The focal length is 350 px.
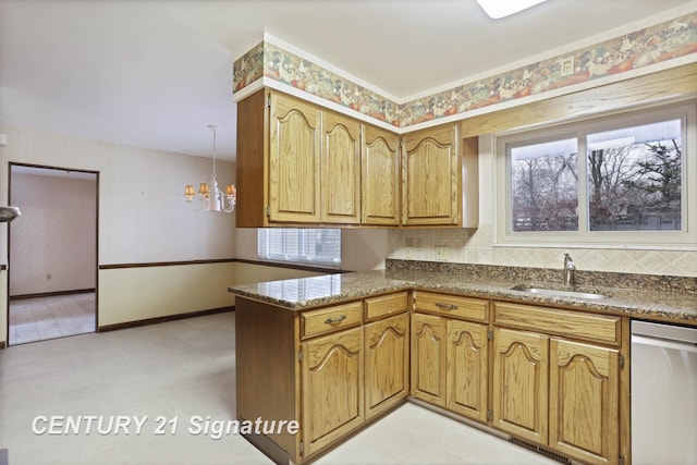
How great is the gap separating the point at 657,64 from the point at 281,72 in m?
2.13

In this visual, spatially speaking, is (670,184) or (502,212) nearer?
(670,184)

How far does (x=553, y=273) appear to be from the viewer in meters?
2.46

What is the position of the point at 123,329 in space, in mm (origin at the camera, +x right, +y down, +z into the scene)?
(-2940, 1267, 4598)

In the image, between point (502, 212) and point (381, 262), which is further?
point (381, 262)

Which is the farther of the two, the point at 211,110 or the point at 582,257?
the point at 211,110

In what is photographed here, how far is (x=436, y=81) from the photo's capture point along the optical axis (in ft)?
8.97

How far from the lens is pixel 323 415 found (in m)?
1.97

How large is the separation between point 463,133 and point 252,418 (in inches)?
96.4

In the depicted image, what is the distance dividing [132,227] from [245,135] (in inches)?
133

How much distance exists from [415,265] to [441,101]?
1411 mm

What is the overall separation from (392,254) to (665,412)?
7.07ft

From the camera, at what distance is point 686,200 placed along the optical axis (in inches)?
82.0

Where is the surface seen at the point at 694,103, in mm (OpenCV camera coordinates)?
(2040, -758, 2074)

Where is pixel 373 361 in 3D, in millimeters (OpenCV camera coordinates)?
(158, 829, 2270)

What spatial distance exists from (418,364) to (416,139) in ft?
5.85

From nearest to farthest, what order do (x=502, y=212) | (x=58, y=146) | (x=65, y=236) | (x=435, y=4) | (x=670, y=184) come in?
1. (x=435, y=4)
2. (x=670, y=184)
3. (x=502, y=212)
4. (x=58, y=146)
5. (x=65, y=236)

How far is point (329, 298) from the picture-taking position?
197 centimetres

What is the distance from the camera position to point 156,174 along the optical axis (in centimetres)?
496

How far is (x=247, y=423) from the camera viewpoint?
218cm

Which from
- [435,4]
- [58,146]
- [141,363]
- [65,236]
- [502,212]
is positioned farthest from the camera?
[65,236]

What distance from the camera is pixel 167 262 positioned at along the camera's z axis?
5.07m

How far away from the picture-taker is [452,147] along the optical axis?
8.91 feet
